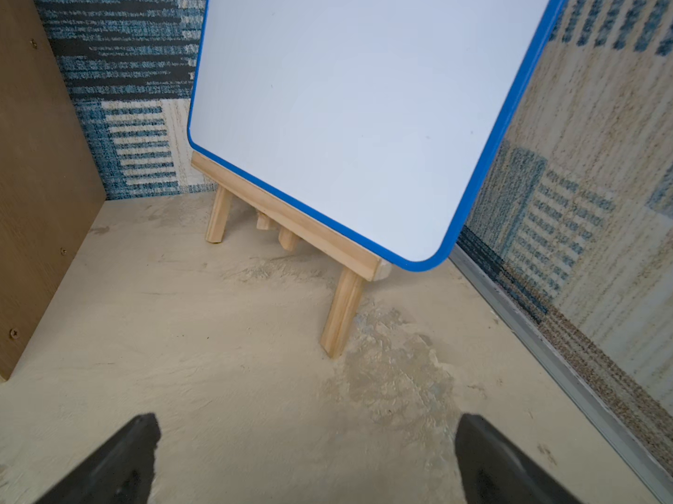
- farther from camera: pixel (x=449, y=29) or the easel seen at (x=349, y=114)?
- The easel seen at (x=349, y=114).
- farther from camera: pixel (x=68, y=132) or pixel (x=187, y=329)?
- Pixel (x=68, y=132).
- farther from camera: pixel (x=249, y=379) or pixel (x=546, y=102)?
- Pixel (x=546, y=102).
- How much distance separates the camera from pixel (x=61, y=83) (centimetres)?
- ~31.2 centimetres.
